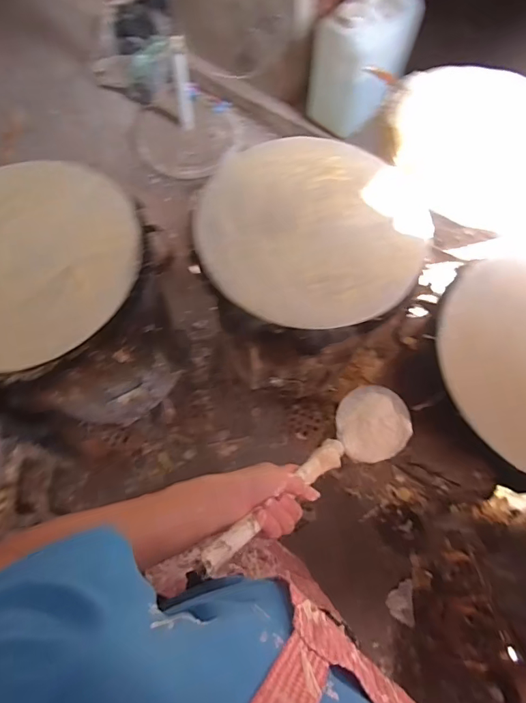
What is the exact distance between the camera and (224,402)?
1358mm

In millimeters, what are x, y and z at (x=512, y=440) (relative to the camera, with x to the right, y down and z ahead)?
(365, 128, 658)

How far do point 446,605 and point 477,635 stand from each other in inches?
6.46

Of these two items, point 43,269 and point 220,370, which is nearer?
point 43,269

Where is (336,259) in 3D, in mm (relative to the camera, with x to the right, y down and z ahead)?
(115, -146, 686)

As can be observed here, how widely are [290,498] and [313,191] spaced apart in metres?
0.51

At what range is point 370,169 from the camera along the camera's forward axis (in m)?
0.80

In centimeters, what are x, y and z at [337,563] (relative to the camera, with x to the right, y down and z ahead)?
(20.6, 58.5, 126.6)

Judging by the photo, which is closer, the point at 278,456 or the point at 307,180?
the point at 307,180

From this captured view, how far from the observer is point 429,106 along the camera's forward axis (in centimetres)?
97.0

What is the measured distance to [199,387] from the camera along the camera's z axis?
1.39 meters

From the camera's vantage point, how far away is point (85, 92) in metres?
1.76

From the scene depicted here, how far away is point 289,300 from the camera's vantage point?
690mm

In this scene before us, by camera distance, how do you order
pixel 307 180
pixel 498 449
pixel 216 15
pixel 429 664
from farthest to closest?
1. pixel 216 15
2. pixel 429 664
3. pixel 307 180
4. pixel 498 449

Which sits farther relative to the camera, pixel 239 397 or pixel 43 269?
pixel 239 397

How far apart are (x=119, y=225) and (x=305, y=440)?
28.67 inches

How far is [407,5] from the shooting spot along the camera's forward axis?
142.7 centimetres

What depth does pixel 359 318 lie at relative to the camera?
699 millimetres

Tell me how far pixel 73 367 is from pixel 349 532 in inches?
37.09

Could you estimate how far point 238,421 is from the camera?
4.591ft

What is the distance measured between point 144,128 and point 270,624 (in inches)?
76.38

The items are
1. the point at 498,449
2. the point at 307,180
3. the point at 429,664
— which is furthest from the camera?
the point at 429,664

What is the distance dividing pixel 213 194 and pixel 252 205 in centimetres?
7.0
